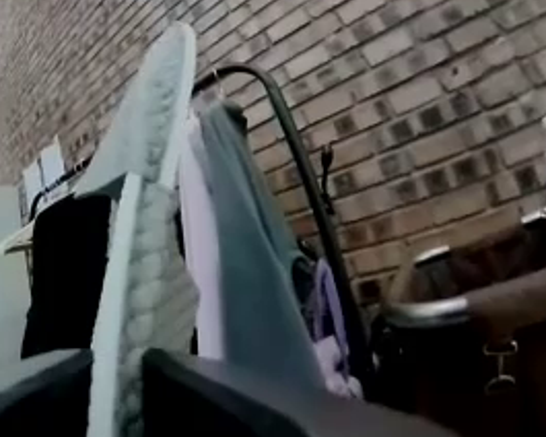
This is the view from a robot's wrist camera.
Tell me how far into the scene the slipper @ 141,291 sits, measured from the camera. In cm, please. Digits only.
10
Which one's nearer, the spot at 75,44 or the spot at 380,273?
spot at 380,273
Depth to the spot at 297,116, please. In cm, please. Digits only.
80
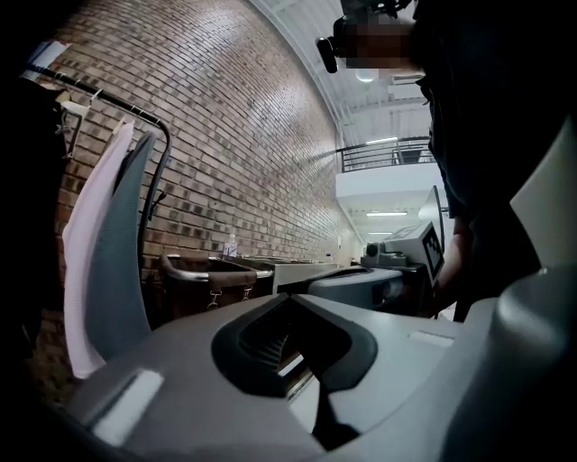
Tell me how far into the scene the bottle @ 232,246 sits, measured from the camera. In cm, please. Digits only.
75
Which one's nearer, the brown bin @ 212,284 or the brick wall @ 244,154?
brown bin
Depth to the spot at 179,204, please. In cm, please. Digits only.
58
